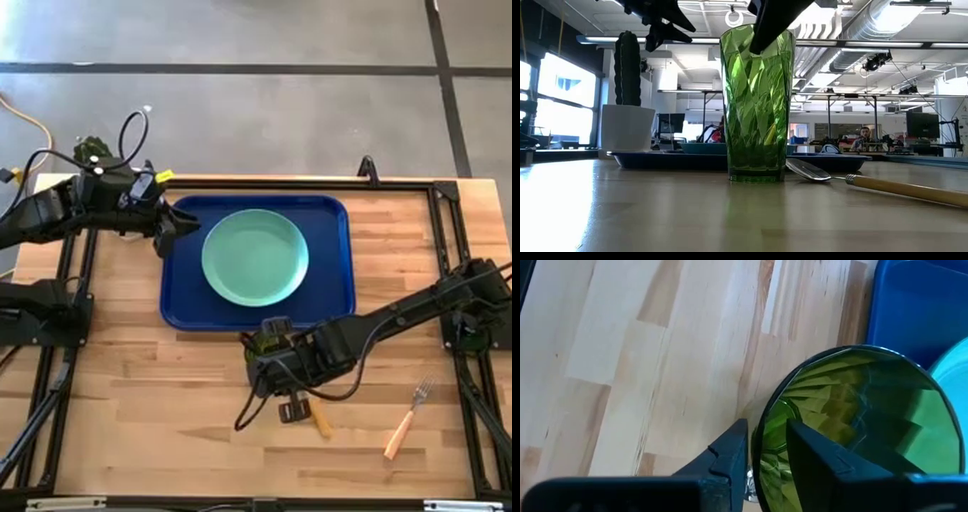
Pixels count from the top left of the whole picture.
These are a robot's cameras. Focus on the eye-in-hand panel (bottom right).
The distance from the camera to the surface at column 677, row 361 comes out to 9.5 in.
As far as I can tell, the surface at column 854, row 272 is 10.8 in from the camera.
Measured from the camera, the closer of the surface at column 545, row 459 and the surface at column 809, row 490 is the surface at column 809, row 490.
